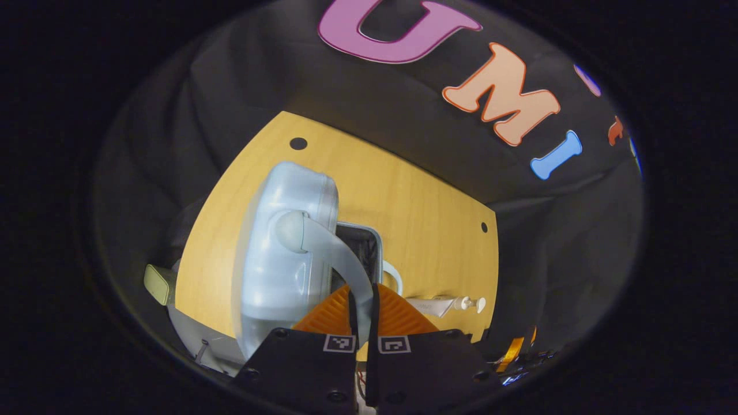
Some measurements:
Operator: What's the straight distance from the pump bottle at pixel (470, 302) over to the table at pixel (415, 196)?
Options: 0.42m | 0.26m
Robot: 0.42m
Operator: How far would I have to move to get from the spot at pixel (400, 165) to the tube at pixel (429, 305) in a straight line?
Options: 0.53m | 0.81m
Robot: 0.53m
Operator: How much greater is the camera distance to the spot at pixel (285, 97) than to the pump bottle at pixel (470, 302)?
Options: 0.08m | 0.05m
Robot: 0.08m
